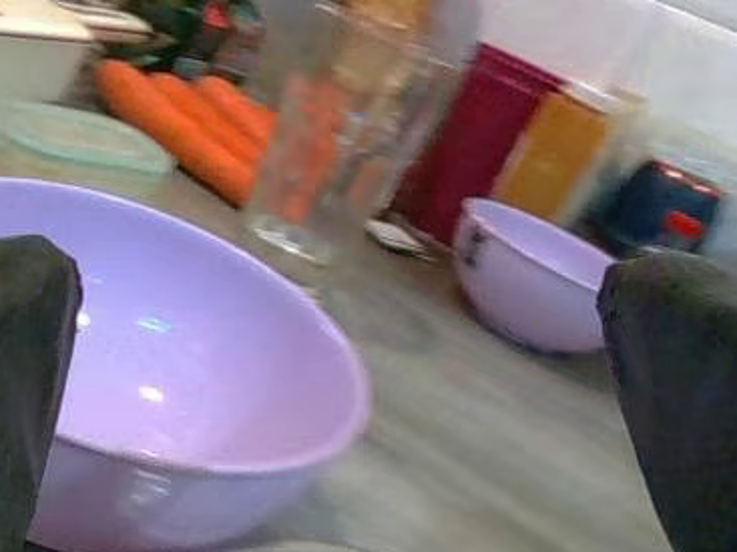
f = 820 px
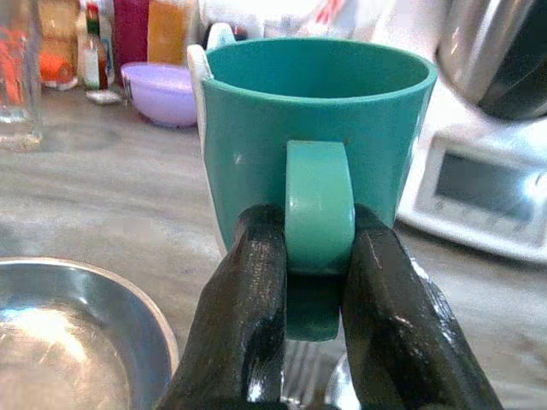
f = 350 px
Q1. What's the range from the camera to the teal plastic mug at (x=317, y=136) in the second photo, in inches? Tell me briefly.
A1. 3.5 inches or so.

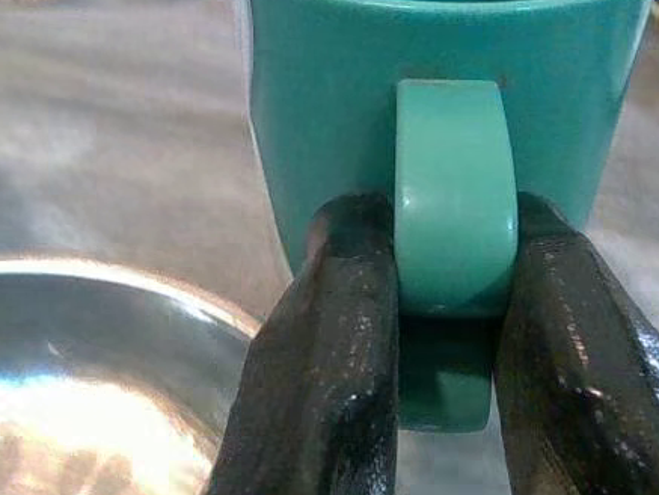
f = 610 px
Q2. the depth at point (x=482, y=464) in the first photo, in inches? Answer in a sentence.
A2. It's roughly 14.3 inches from the lens.

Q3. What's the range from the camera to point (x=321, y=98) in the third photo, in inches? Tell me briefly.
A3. Roughly 3.9 inches from the viewpoint.

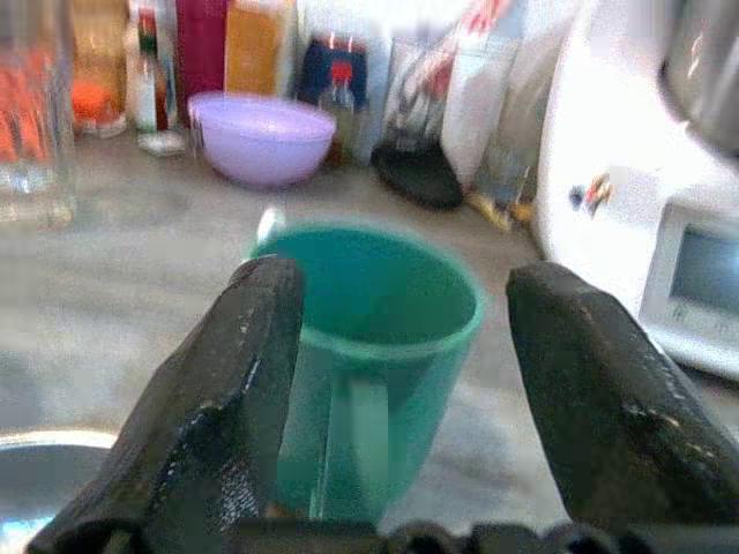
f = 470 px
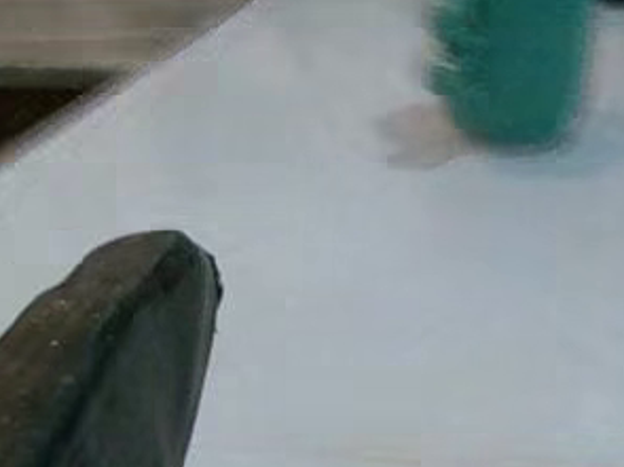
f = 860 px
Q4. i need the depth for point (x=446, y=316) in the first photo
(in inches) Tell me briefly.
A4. Looks like 20.5 inches.

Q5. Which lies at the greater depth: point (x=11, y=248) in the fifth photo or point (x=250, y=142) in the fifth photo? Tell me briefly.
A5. point (x=250, y=142) in the fifth photo

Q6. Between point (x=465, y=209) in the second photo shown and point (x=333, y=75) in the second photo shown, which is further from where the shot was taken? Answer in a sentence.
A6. The more distant is point (x=465, y=209) in the second photo shown.

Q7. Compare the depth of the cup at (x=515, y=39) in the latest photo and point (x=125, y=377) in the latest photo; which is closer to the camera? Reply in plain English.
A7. Point (x=125, y=377) in the latest photo, by the look of it.

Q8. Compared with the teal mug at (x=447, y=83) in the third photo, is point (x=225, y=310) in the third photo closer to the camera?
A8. no

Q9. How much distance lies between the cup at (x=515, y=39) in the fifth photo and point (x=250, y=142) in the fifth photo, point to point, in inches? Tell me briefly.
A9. 5.6 inches or so.

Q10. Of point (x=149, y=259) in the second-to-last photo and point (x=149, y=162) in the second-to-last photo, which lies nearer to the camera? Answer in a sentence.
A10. Point (x=149, y=259) in the second-to-last photo is the nearer one.

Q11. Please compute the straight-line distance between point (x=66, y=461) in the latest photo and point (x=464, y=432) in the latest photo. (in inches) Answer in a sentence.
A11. It's about 6.9 inches.

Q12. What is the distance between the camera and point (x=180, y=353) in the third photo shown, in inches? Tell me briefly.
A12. About 5.8 inches from the camera.

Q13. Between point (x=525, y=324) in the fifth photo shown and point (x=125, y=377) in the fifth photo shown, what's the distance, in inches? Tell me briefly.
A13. approx 8.5 inches

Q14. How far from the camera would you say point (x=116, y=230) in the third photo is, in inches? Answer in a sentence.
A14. It's about 7.7 inches away.

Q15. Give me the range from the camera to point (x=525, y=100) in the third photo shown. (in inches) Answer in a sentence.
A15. I'd say 3.5 inches.

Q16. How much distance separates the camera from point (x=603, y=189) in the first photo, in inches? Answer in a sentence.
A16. The camera is 25.5 inches from point (x=603, y=189) in the first photo.

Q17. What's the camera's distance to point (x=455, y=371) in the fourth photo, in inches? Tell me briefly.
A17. Maybe 5.9 inches.

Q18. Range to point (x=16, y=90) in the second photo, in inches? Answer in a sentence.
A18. I'd say 13.0 inches.

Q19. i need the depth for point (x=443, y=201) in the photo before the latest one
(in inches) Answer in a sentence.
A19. It's 19.2 inches away.

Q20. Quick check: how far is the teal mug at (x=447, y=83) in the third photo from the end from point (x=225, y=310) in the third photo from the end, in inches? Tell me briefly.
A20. Just about 3.3 inches.

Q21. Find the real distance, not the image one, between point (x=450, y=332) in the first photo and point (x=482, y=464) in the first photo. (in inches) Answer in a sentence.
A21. They're about 5.6 inches apart.

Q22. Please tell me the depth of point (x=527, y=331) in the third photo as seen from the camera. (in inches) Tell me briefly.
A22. Maybe 2.7 inches.

